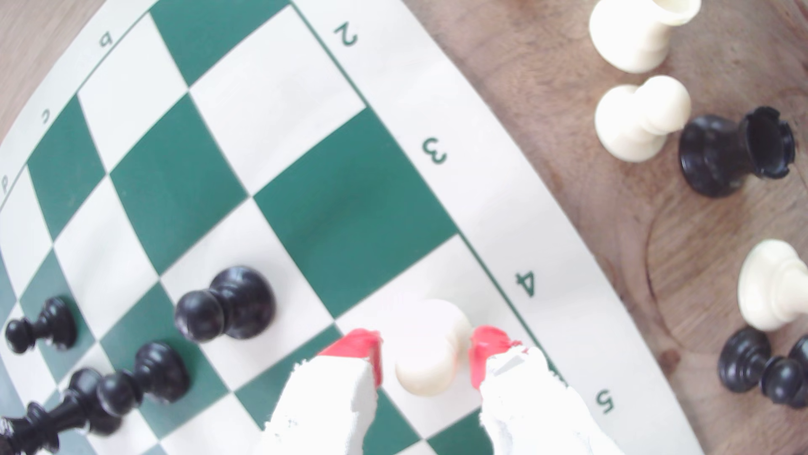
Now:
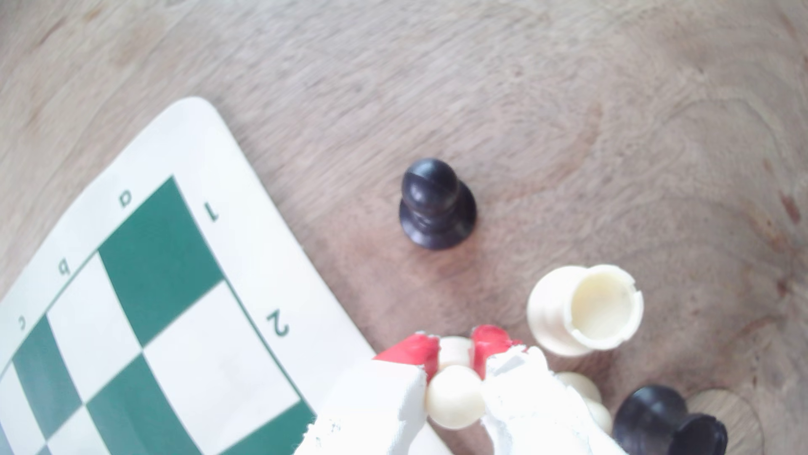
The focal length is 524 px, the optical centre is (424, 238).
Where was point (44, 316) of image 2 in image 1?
[75, 96]
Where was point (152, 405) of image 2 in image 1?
[191, 145]
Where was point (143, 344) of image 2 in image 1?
[190, 82]
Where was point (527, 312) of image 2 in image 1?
[587, 27]
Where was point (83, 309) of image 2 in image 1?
[125, 70]
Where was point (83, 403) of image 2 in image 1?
[107, 173]
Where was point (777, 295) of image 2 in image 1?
[800, 74]
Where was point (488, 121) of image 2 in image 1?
out of view
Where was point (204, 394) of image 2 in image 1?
[255, 117]
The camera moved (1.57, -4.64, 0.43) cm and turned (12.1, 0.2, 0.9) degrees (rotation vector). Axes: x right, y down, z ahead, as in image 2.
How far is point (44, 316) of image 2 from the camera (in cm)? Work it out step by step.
In image 1: (75, 96)
Lens distortion: too large to triangulate
Depth: about 13.3 cm
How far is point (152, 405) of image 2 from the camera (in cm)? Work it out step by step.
In image 1: (191, 145)
Lens distortion: too large to triangulate
Depth: about 12.5 cm
